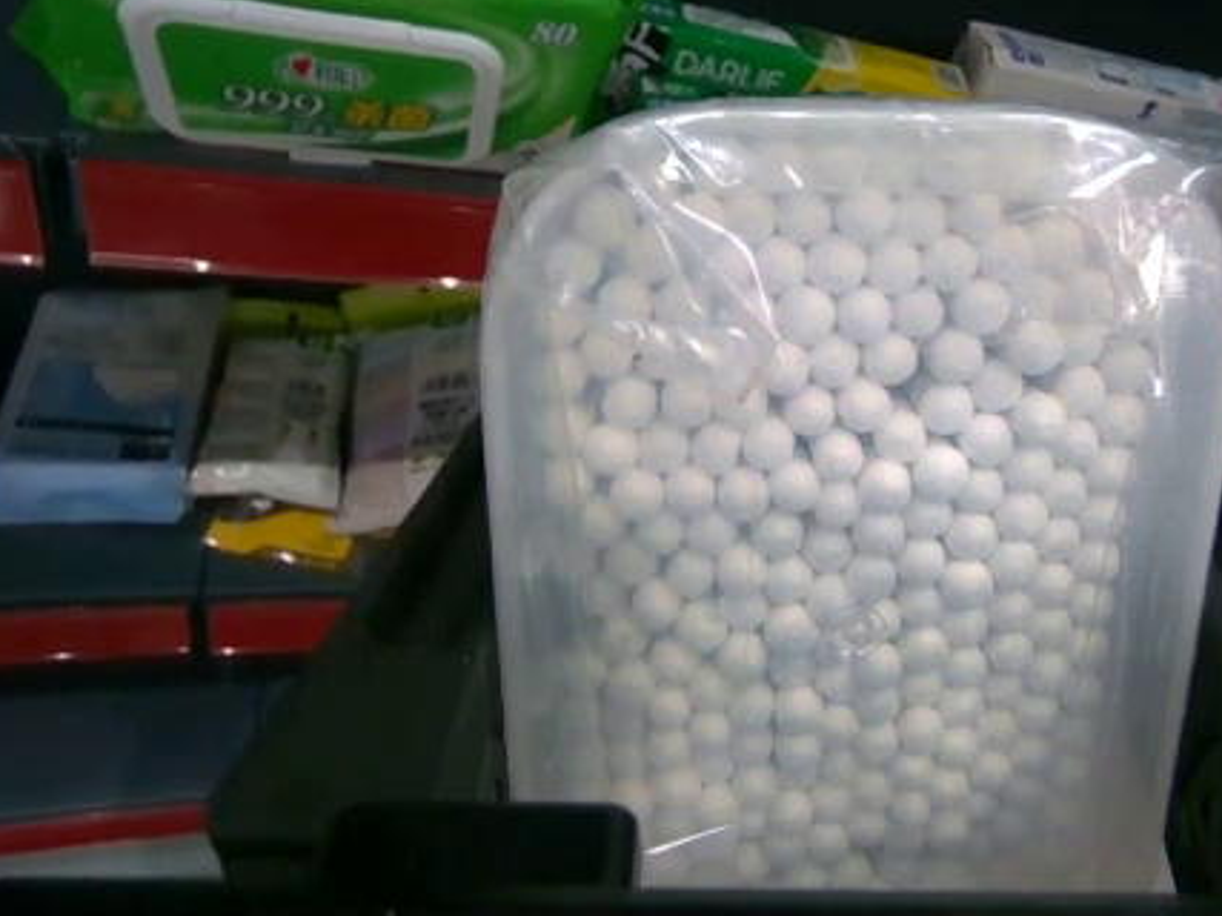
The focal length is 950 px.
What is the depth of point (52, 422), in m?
0.644
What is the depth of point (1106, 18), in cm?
68.7
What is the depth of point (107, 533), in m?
0.656
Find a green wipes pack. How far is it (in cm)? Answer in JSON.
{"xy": [336, 24], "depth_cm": 30.0}
